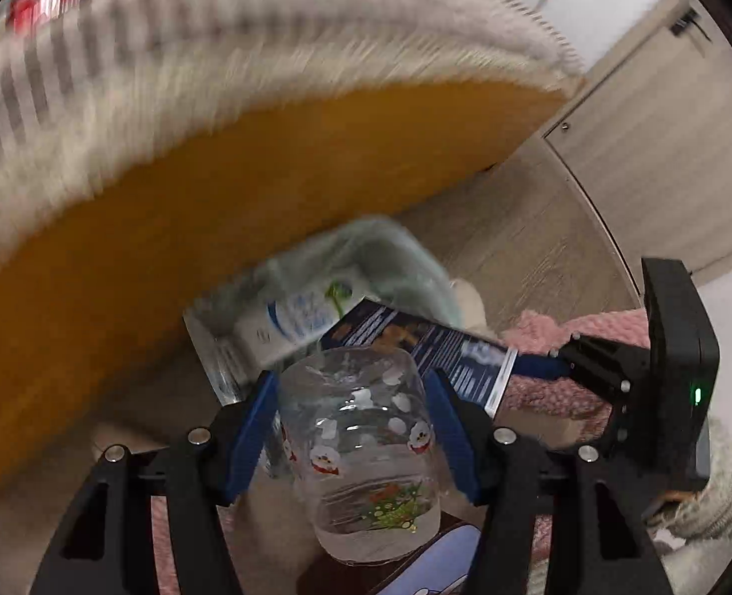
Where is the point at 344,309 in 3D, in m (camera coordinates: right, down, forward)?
(-0.030, 0.017, 0.426)

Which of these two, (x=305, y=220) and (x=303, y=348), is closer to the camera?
(x=305, y=220)

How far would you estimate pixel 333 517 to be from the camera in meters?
0.10

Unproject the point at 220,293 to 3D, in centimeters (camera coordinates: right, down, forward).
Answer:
(-14.9, -0.5, 28.8)

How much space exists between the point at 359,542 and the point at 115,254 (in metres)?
0.20

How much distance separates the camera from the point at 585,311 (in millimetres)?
791

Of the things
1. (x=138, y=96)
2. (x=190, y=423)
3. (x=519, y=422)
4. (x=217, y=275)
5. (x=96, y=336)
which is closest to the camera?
(x=138, y=96)

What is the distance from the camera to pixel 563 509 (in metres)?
0.05

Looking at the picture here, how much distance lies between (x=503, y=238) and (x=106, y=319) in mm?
819

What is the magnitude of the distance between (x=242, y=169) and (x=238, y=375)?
0.959 ft

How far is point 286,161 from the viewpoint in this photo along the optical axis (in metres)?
0.19

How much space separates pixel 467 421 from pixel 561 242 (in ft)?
3.32

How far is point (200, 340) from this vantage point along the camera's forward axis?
0.27m

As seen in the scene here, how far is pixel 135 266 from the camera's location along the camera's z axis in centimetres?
16.6

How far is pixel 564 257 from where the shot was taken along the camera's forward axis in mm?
831

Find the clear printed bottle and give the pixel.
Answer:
[364, 442]

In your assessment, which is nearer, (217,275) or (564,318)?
(217,275)

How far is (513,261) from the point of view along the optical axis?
723mm
